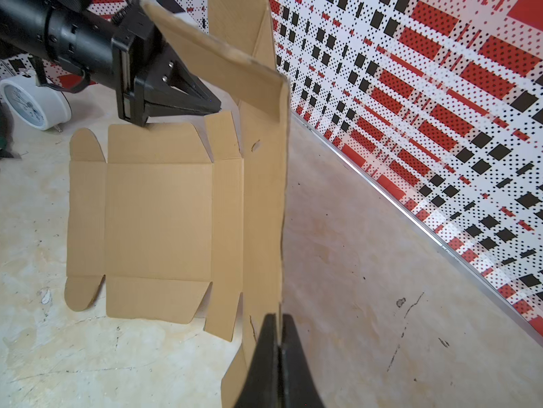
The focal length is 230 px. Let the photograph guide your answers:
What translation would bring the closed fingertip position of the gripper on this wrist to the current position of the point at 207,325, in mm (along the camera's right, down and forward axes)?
(-80, 96, 198)

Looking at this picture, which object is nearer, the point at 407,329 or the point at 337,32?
the point at 407,329

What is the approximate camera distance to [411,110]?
434 mm

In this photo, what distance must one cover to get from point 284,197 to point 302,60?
589 millimetres

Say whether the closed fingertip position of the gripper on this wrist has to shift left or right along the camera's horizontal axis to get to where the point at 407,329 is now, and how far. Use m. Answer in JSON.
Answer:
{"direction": "right", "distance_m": 0.210}

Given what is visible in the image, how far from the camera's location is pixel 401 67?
411 mm

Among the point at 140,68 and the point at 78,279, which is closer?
the point at 140,68

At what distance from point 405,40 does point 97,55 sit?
0.451 m

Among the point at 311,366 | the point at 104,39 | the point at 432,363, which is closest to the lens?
the point at 104,39

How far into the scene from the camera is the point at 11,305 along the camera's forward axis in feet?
0.934

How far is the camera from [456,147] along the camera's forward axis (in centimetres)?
40.6

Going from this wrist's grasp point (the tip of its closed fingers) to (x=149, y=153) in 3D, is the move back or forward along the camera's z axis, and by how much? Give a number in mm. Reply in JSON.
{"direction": "forward", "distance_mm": 172}

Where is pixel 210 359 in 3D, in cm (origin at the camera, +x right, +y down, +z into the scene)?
(-7.6, 18.1, 29.1)

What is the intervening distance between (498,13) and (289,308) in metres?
0.471

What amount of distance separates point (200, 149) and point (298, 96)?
447 millimetres

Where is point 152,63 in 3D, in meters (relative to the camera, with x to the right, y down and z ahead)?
(-0.121, -0.134, 0.230)

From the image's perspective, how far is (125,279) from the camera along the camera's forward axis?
0.925ft

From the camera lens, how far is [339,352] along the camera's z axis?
1.051 ft

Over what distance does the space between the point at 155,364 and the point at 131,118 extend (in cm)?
27.3

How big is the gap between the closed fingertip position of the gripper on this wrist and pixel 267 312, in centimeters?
0.7

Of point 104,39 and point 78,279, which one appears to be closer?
point 104,39

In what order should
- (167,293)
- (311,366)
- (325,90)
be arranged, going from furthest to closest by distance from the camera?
(325,90), (311,366), (167,293)

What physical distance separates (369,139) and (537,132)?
0.260 metres

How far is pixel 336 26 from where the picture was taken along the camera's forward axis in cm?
46.2

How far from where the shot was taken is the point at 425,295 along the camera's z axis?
38.8 cm

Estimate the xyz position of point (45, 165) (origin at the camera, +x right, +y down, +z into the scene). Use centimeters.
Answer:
(-38.9, -6.2, 39.4)

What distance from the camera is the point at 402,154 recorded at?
48.6 cm
